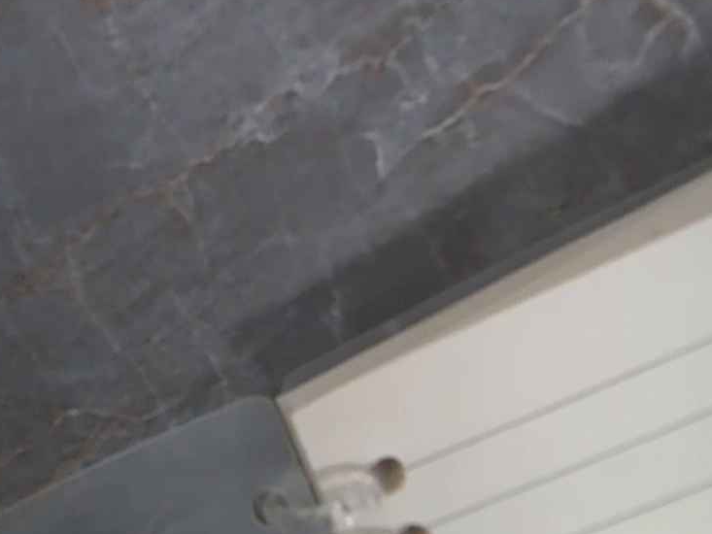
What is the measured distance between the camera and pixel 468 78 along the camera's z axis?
0.329ft

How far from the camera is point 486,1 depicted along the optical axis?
0.330 feet

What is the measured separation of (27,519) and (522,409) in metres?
0.072

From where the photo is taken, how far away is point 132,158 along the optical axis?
86mm

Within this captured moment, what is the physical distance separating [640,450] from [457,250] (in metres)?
0.037

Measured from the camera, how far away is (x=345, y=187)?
0.095 m

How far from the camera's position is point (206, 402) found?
91 mm

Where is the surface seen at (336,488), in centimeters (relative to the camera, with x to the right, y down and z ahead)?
(-0.4, 3.0, 9.7)

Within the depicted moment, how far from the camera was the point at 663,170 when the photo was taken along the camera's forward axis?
4.25 inches

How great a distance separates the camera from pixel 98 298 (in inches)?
3.35

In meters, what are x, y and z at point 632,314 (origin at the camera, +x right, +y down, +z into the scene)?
(0.037, 0.007, 0.106)

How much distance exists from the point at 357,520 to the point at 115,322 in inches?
1.76

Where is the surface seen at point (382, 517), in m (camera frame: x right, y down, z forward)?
(0.003, 0.034, 0.099)

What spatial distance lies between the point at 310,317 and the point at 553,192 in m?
0.038

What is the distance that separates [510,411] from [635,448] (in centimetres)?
1.8

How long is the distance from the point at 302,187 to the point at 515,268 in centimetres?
3.2

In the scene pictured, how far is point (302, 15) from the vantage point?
0.303 ft

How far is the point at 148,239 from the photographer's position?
87 mm
